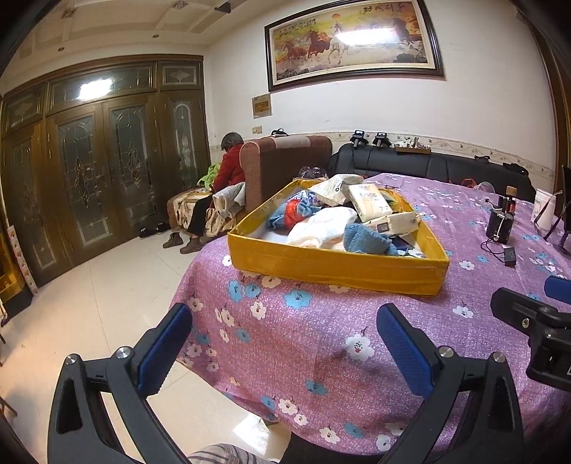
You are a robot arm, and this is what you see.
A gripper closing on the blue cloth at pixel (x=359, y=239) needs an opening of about 2.2 centimeters.
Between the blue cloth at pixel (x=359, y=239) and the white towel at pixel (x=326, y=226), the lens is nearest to the blue cloth.
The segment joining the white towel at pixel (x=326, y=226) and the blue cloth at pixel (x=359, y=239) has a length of 7.3 centimeters.
